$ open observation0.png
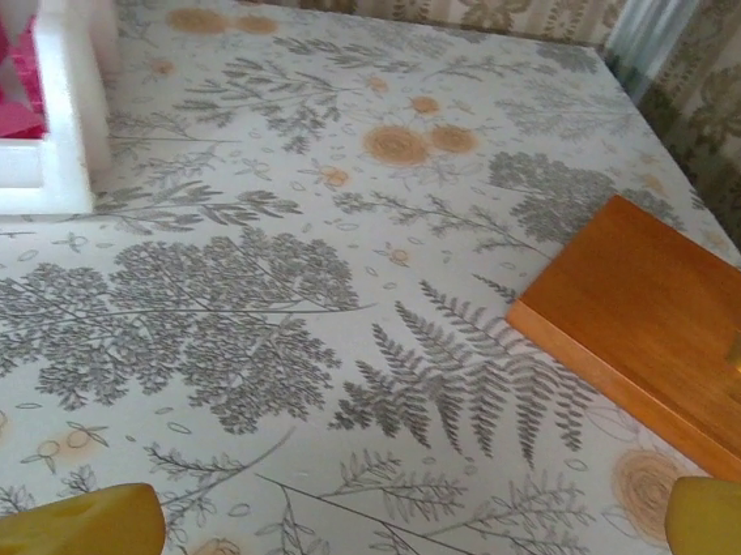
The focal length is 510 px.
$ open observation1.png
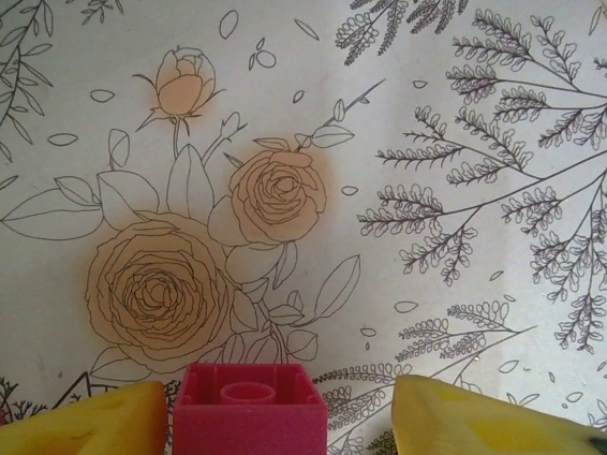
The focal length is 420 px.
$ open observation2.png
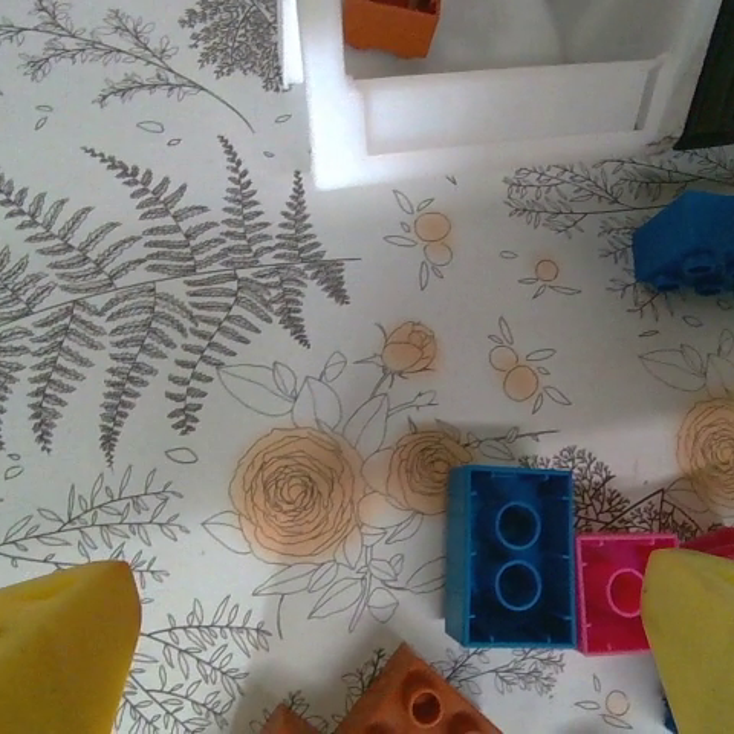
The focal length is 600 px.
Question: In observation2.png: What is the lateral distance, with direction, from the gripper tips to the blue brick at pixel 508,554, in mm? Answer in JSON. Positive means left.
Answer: {"left_mm": -35}

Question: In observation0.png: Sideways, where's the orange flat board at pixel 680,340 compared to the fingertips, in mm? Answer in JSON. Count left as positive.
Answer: {"left_mm": -130}

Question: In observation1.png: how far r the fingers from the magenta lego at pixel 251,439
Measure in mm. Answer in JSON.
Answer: {"value_mm": 15}

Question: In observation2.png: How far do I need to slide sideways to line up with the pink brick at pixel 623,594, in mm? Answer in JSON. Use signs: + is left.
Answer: {"left_mm": -68}

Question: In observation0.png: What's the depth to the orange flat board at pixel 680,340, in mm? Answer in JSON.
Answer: {"value_mm": 242}

